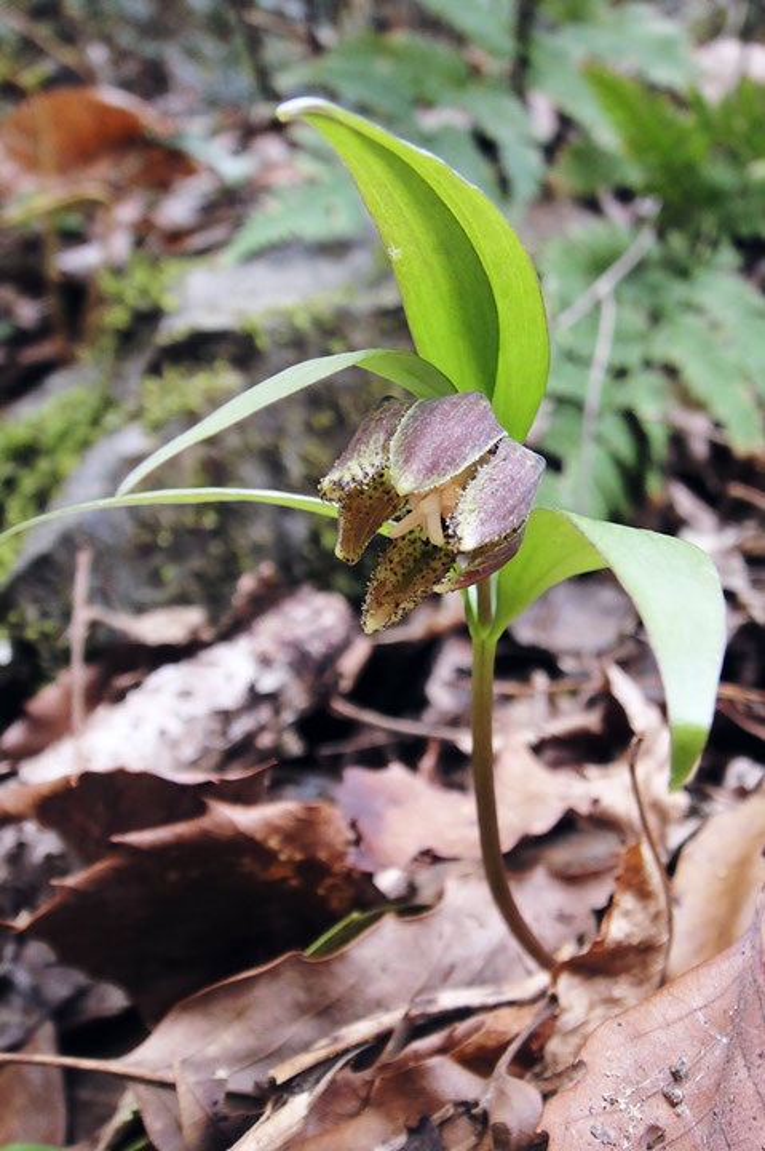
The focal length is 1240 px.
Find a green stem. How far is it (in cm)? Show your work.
Pixel: (486, 782)
Endpoints: (479, 584), (540, 964)
Apparent size = sqrt((540 - 479)^2 + (964 - 584)^2) = 385 px
True size ≈ 6.1 cm
Depth = focal length * true size / apparent size = 1240 * 6.1 / 385 = 19.6 cm
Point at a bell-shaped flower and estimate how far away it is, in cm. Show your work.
Pixel: (432, 497)
Endpoints: (364, 629), (489, 405)
Apparent size = sqrt((489 - 364)^2 + (629 - 405)^2) = 257 px
True size ≈ 3.5 cm
Depth = focal length * true size / apparent size = 1240 * 3.5 / 257 = 16.9 cm
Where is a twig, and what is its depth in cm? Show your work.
Pixel: (650, 844)
Endpoints: (634, 739), (663, 979)
Apparent size = sqrt((663 - 634)^2 + (979 - 739)^2) = 242 px
True size ≈ 3.9 cm
Depth = focal length * true size / apparent size = 1240 * 3.9 / 242 = 20.0 cm
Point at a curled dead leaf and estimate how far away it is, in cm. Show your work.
Pixel: (203, 897)
Endpoints: (24, 932), (344, 856)
Apparent size = sqrt((344 - 24)^2 + (932 - 856)^2) = 329 px
True size ≈ 6.2 cm
Depth = focal length * true size / apparent size = 1240 * 6.2 / 329 = 23.4 cm
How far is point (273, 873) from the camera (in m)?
0.232
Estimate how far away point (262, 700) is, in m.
0.301
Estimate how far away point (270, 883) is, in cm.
23.2
